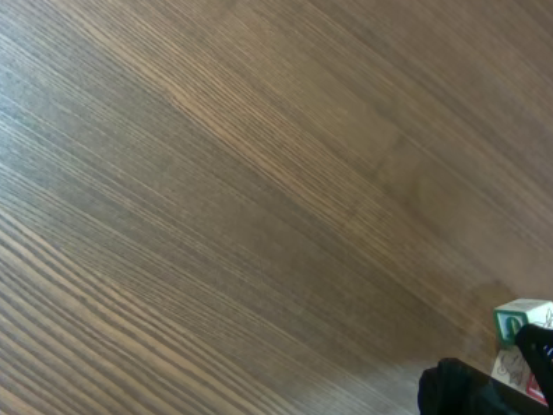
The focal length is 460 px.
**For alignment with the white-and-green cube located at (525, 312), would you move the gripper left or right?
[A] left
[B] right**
B

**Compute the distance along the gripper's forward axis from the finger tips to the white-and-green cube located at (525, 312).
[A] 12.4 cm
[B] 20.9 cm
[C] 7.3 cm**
B

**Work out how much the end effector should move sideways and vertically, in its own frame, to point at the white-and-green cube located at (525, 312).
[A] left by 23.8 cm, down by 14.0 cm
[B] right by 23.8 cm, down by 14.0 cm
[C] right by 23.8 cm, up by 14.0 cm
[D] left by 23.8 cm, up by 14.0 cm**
B

